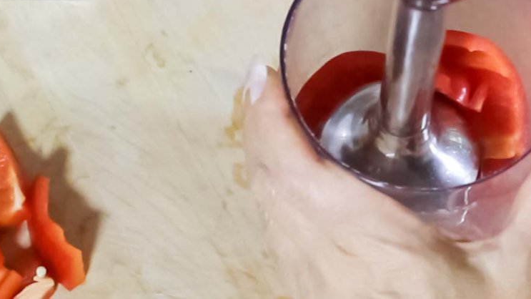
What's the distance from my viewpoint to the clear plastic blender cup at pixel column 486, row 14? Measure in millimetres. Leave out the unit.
419

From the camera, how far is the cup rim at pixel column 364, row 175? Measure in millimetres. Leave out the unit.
393

